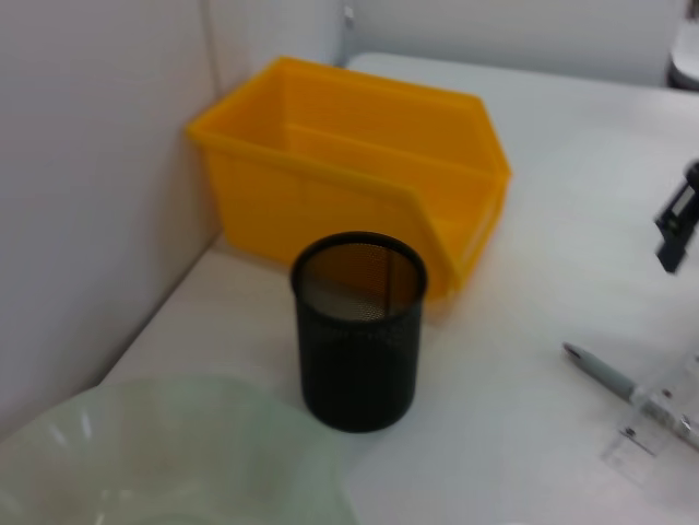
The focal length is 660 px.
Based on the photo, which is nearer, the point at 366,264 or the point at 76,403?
the point at 76,403

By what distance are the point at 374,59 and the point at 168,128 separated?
17.28 inches

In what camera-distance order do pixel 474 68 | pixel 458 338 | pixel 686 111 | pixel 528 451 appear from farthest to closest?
pixel 474 68
pixel 686 111
pixel 458 338
pixel 528 451

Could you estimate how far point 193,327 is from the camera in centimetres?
50.6

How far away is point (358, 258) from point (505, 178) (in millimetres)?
175

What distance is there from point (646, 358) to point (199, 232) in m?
0.361

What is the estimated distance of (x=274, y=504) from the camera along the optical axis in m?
0.389

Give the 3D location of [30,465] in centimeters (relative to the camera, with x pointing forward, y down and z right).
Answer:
(37.1, 11.0, -17.2)

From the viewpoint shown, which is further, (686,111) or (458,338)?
(686,111)

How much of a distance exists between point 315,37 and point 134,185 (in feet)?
1.274

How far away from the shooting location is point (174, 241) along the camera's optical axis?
527 millimetres

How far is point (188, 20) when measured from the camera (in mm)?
486

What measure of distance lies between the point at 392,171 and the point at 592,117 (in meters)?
0.285

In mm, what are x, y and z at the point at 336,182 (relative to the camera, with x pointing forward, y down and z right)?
(462, -58, -4)

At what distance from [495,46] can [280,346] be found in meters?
0.548

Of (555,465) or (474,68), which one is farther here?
(474,68)

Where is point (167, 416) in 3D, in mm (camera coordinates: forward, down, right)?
(407, 92, -106)

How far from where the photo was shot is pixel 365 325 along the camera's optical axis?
36.8 cm

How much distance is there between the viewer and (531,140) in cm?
70.4

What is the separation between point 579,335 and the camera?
1.630 ft

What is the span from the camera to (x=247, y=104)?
55.0 centimetres

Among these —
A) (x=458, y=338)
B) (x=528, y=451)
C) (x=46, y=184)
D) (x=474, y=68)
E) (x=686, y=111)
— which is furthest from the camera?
(x=474, y=68)

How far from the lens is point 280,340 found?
49.8cm
